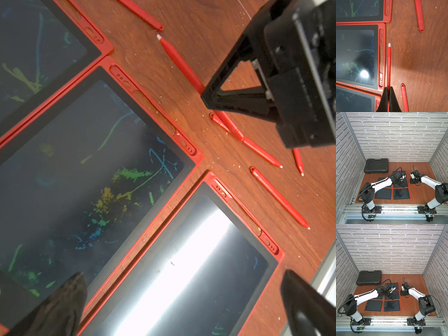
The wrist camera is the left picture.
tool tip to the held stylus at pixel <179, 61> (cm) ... 20.7
